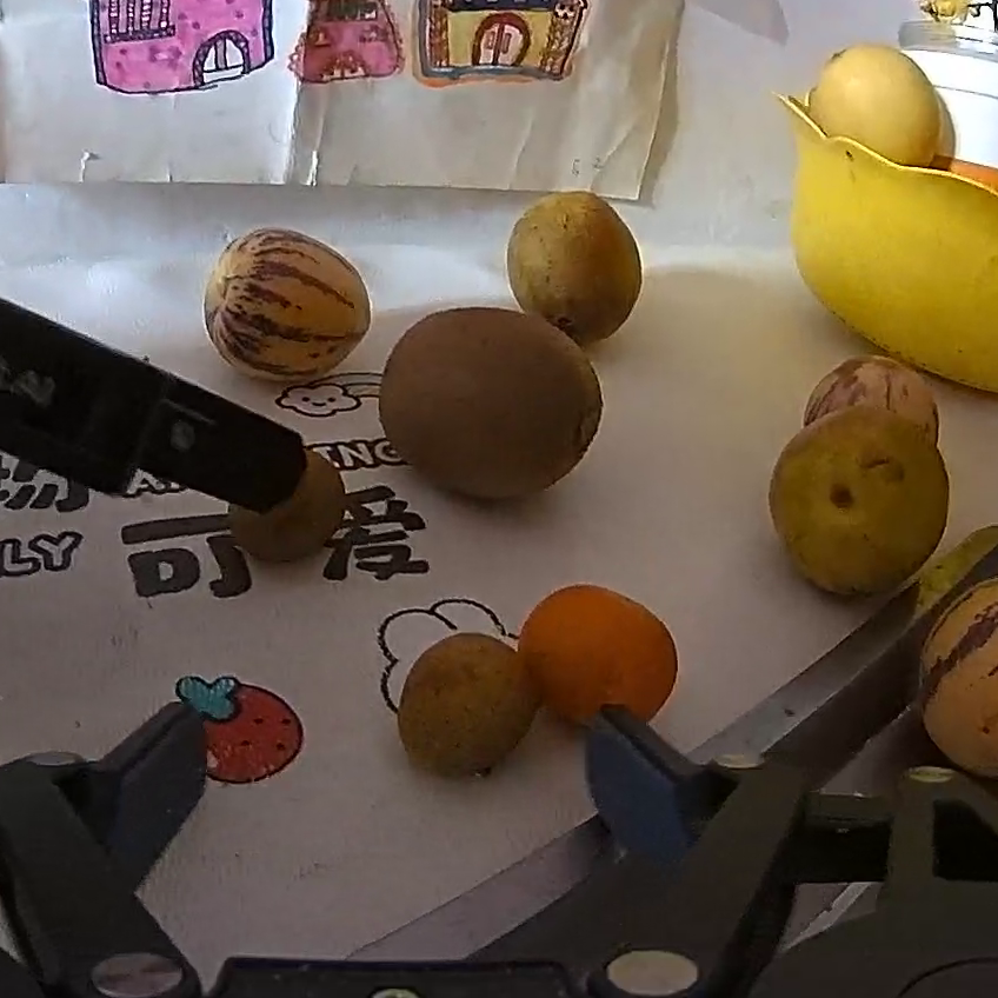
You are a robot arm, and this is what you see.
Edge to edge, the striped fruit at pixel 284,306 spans 5cm.
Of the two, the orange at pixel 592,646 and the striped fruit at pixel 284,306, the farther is the striped fruit.
